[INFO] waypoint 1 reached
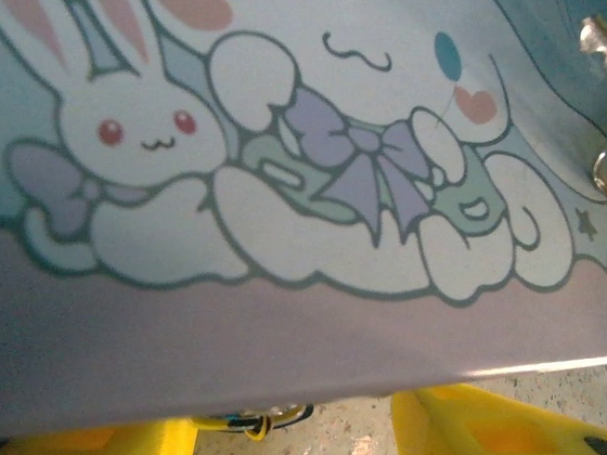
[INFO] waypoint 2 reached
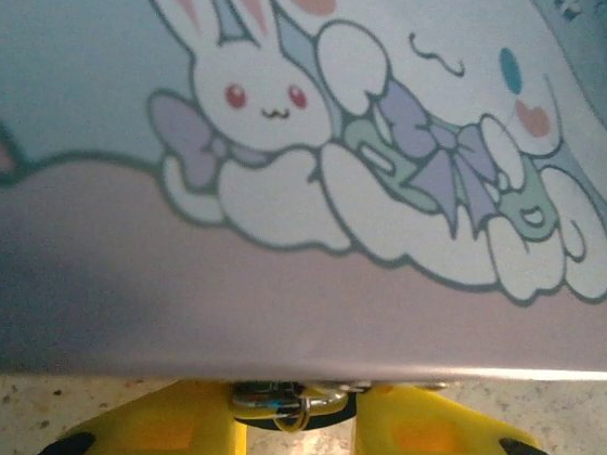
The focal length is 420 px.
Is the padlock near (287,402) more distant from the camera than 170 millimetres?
No.
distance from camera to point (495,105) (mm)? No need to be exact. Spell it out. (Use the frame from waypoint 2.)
Sixty-six millimetres.
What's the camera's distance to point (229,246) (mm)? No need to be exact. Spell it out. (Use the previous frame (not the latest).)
Thirty-eight millimetres.
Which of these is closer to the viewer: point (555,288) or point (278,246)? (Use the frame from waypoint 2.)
Point (278,246).
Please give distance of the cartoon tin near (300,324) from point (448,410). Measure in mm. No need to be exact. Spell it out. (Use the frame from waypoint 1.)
Forty-six millimetres.
